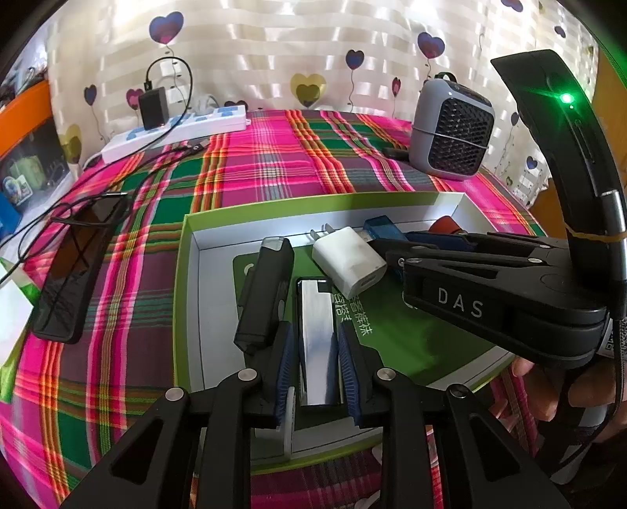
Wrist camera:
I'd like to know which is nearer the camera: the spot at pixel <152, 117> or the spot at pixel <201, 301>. the spot at pixel <201, 301>
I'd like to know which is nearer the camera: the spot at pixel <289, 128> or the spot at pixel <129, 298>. the spot at pixel <129, 298>
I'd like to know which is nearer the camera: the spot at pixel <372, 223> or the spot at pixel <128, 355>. the spot at pixel <128, 355>
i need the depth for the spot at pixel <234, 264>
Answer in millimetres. about 159 millimetres
